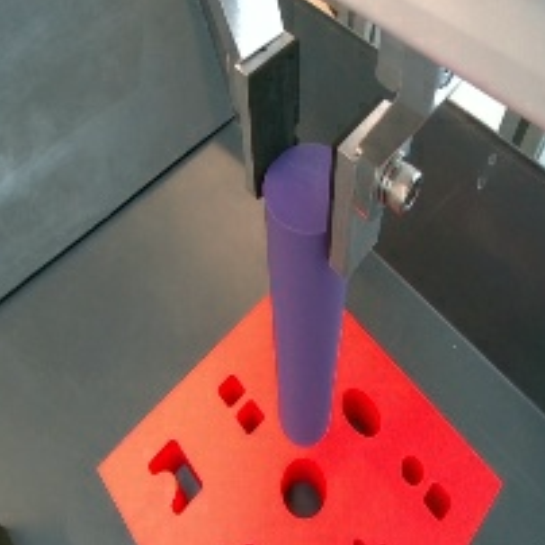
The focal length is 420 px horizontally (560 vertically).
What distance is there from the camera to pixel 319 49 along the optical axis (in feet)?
1.438

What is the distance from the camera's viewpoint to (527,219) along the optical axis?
1.119 feet

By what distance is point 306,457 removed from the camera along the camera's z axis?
0.333 meters

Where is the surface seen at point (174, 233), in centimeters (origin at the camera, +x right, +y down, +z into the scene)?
(-11.7, -3.4, 50.7)

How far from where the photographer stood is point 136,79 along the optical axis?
532 mm

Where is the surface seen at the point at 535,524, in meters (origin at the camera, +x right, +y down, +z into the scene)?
(0.231, 0.166, 0.351)

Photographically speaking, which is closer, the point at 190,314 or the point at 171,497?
the point at 171,497

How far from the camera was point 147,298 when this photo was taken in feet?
1.527

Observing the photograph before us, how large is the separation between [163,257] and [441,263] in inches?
12.03

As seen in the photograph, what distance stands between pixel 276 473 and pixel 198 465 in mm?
62

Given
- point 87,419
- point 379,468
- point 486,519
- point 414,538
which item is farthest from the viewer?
point 87,419

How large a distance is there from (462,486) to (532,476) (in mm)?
103

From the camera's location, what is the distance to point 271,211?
143 mm

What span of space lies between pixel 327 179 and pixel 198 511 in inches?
9.60

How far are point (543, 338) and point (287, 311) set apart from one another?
0.313m

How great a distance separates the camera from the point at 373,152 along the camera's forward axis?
0.116 meters

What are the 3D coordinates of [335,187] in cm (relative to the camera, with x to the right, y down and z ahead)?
(1.9, -1.9, 12.5)

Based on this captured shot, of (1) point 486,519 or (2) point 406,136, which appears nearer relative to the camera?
(2) point 406,136

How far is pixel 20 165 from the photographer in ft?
1.548

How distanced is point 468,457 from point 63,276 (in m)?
0.435

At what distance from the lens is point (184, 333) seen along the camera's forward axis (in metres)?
0.445

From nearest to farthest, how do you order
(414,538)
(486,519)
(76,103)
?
(414,538) → (486,519) → (76,103)

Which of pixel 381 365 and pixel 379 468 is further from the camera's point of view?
pixel 381 365
